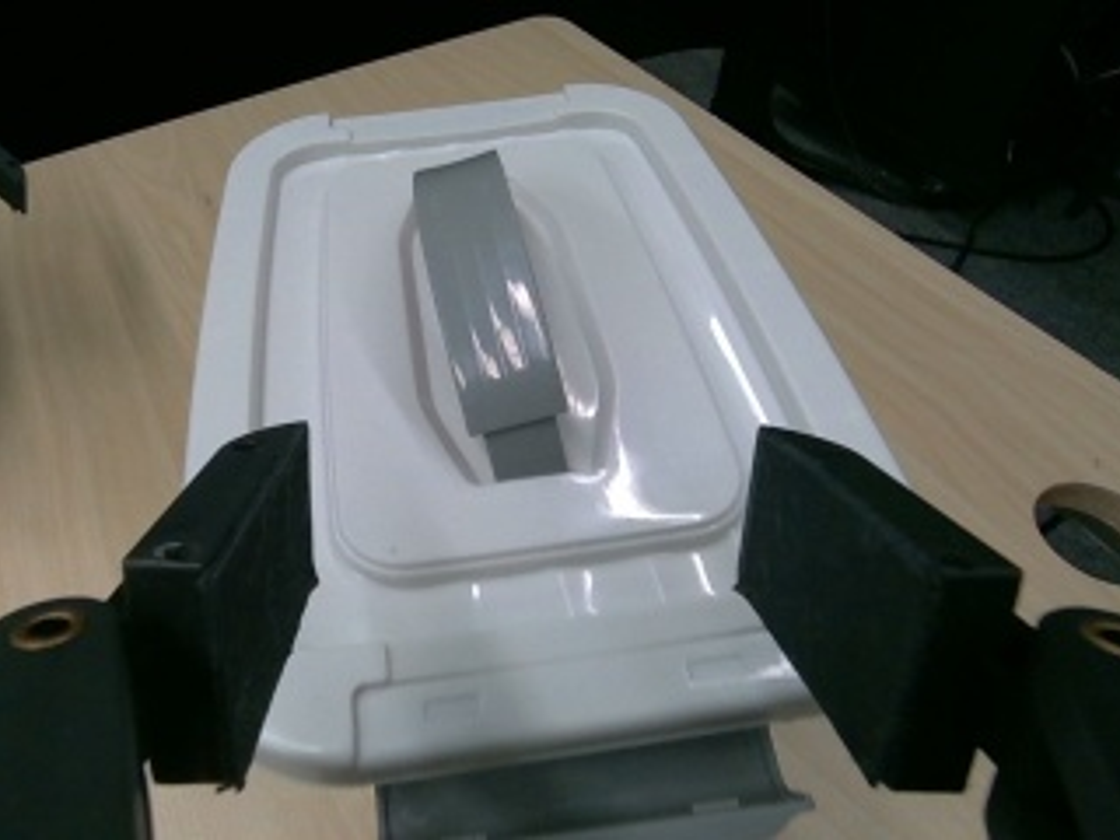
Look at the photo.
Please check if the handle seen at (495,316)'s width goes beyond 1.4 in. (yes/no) No.
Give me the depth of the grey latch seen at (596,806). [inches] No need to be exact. 6
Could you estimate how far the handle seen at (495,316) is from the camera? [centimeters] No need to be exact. 18
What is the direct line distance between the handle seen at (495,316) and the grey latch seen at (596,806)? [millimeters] 110
